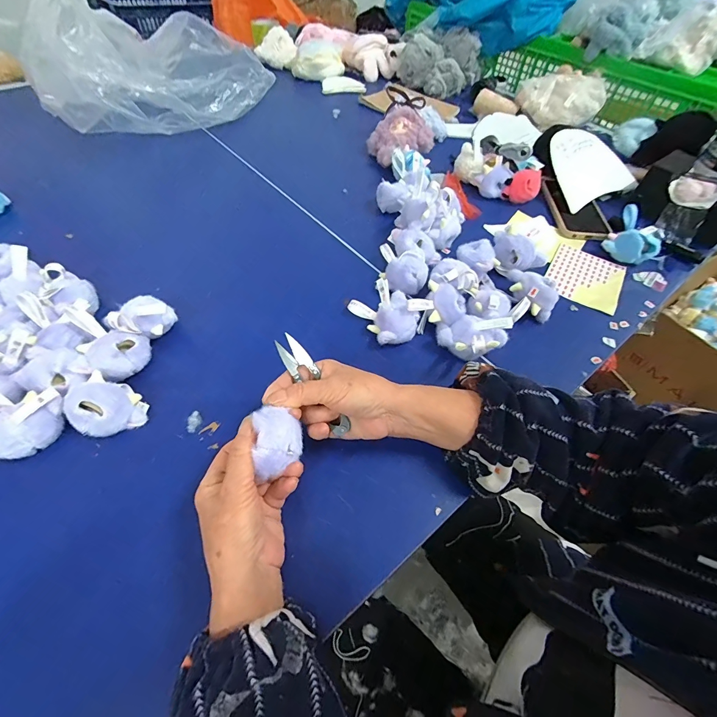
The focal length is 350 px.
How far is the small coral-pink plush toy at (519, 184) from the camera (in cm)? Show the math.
Opposite edges: (502, 191), (540, 190)
True size: about 6.7 cm
Size in pixels = sqrt((540 - 502)^2 + (191 - 190)^2) = 38 px
Depth = focal length * true size / size in pixels = 350 * 6.7 / 38 = 61.7 cm
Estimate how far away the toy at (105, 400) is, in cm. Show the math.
Opposite edges: (62, 406), (149, 406)
True size: about 8.7 cm
Size in pixels = 149 - 62 = 87 px
Depth = focal length * true size / size in pixels = 350 * 8.7 / 87 = 35.0 cm
